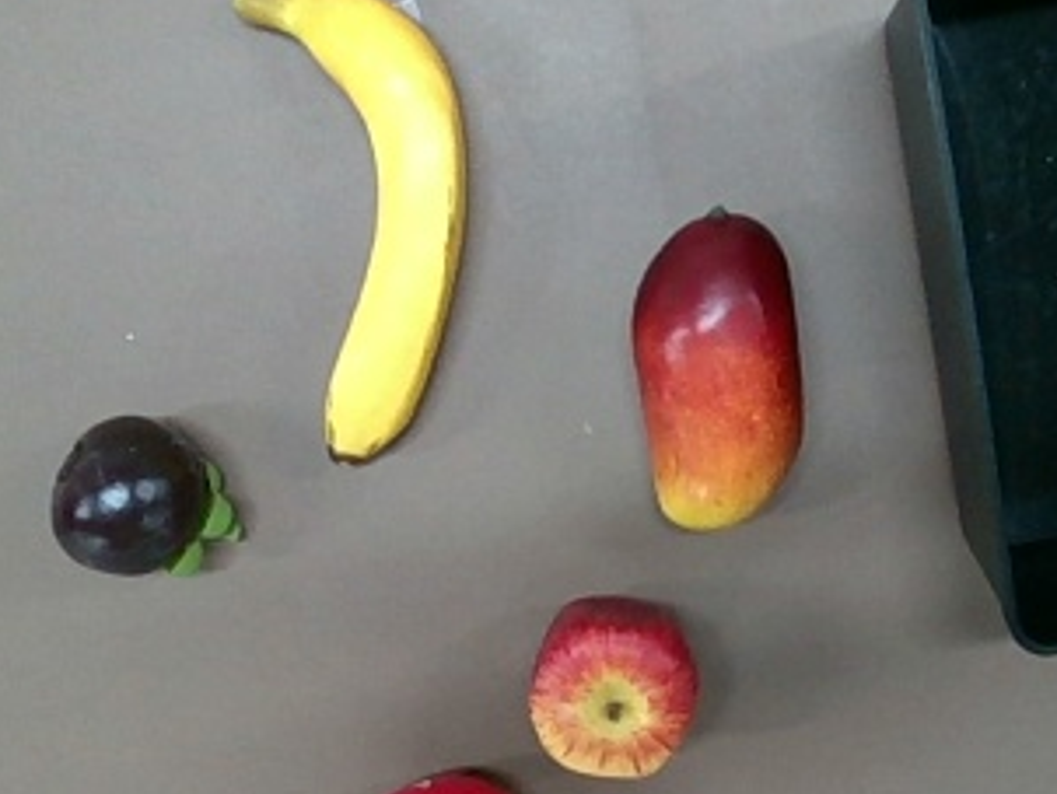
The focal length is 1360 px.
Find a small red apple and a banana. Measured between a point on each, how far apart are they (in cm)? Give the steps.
Small red apple: at (617, 680), depth ≈ 51.2 cm
Banana: at (376, 57), depth ≈ 51.2 cm
Offset in the image plane ≈ 25.2 cm
Depth offset = 51.2 - 51.2 = 0.0 cm
Straight-line distance = sqrt(offset in the image plane^2 + depth offset^2) = sqrt(25.2^2 + 0.0^2) = 25.2 cm
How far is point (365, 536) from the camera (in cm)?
57.2
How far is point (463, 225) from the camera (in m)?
0.54
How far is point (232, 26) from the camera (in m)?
0.54
